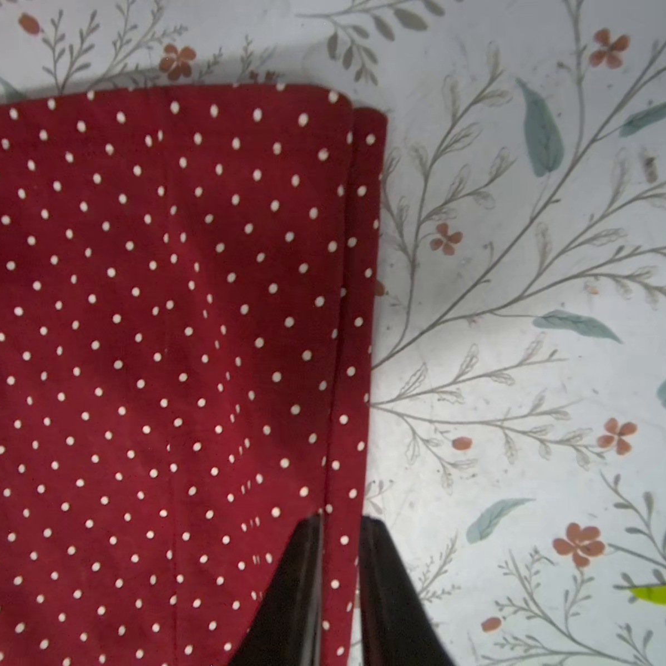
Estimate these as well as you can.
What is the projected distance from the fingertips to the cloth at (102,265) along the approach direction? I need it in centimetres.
roughly 9.5 cm
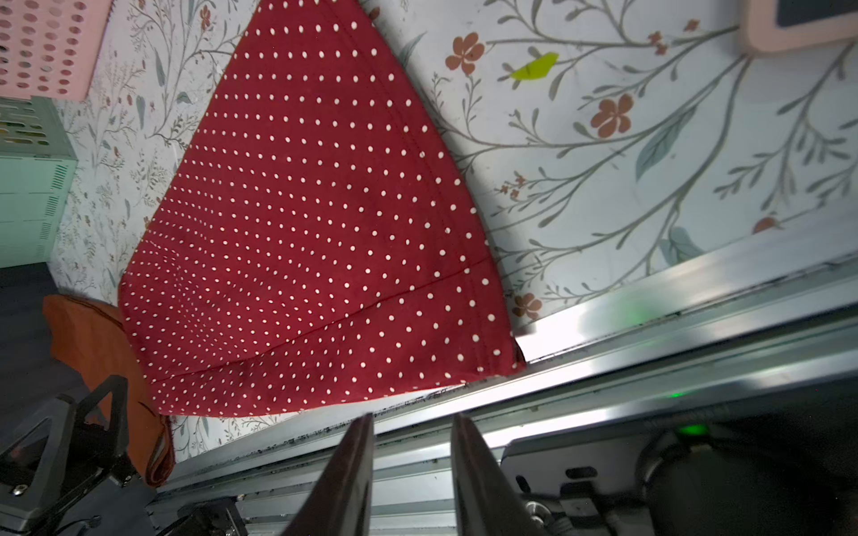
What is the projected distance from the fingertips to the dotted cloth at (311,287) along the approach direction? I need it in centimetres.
roughly 13.9 cm
